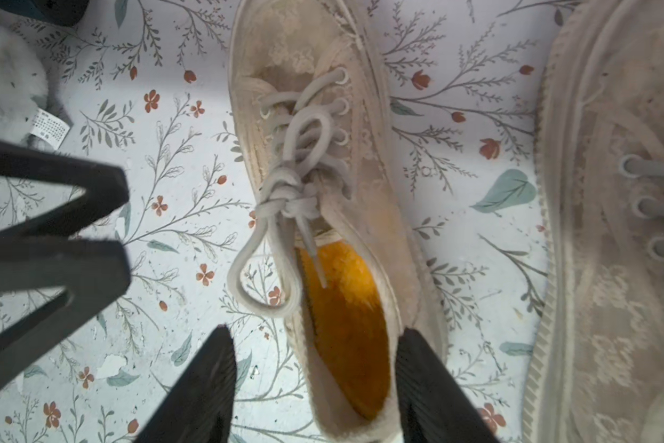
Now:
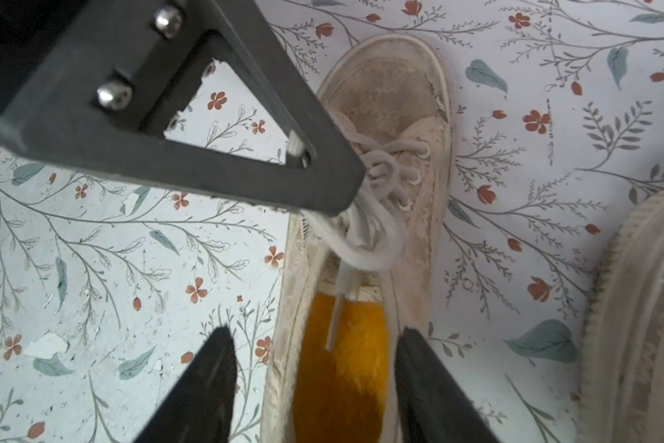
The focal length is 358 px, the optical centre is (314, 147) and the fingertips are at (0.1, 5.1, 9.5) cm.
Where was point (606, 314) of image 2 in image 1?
[545, 151]
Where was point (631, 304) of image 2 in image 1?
[560, 136]
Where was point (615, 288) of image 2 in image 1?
[548, 124]
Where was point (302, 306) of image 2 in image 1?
[284, 263]
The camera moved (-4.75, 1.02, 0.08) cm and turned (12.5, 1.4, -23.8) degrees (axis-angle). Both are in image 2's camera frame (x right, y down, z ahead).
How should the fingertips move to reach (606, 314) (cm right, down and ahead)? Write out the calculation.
Same point in image 1: (545, 151)
Lens distortion: small
Without the rotation = (545, 151) rotated by (-12.5, -1.4, 23.8) degrees = (507, 324)
Disparity in x = 507 - 606 = -99 px
Pixels from centre = 507 - 314 = 193 px
Depth = (focal length * move right - pixels from centre * move ahead) / disparity = (358 * (-4.75) - 193 * 0.08) / (-99) = (-1700.5 - 15.44) / (-99) = -1715.94 / (-99) = 17.3 cm
Right of the camera ~ 14.1 cm
Down from the camera ~ 7.6 cm
From the fingertips = (right, down, depth) - fingertips = (14.1, 7.6, 17.3) - (0.1, 5.1, 9.5) = (14.0, 2.5, 7.8) cm
Between the fingers? no
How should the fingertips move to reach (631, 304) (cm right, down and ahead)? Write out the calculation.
Same point in image 1: (560, 136)
Lens distortion: small
Without the rotation = (560, 136) rotated by (-12.5, -1.4, 23.8) degrees = (526, 315)
Disparity in x = 526 - 631 = -105 px
Pixels from centre = 526 - 314 = 212 px
Depth = (focal length * move right - pixels from centre * move ahead) / disparity = (358 * (-4.75) - 212 * 0.08) / (-105) = (-1700.5 - 16.96) / (-105) = -1717.46 / (-105) = 16.4 cm
Right of the camera ~ 14.6 cm
Down from the camera ~ 6.7 cm
From the fingertips = (right, down, depth) - fingertips = (14.6, 6.7, 16.4) - (0.1, 5.1, 9.5) = (14.5, 1.6, 6.9) cm
Between the fingers? no
